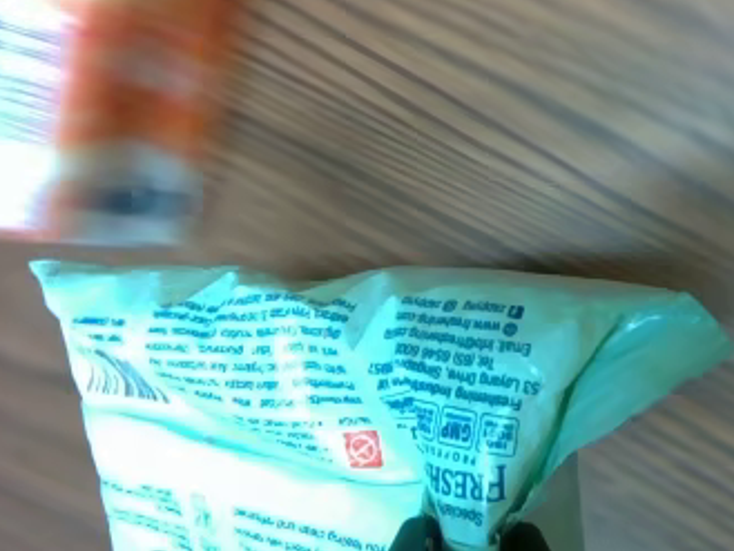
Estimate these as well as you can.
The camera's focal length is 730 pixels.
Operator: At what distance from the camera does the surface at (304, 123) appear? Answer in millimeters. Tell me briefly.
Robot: The distance between the lens and the surface at (304, 123) is 188 millimeters.
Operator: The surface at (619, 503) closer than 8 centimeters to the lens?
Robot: No.
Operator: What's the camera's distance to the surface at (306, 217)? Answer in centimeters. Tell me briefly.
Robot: Seen from the camera, the surface at (306, 217) lies at a depth of 18.9 centimeters.
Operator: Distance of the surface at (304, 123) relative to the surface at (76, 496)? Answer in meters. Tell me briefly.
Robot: Measured point to point, the surface at (76, 496) and the surface at (304, 123) are 0.131 meters apart.
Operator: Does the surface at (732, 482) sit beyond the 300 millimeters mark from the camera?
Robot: No.
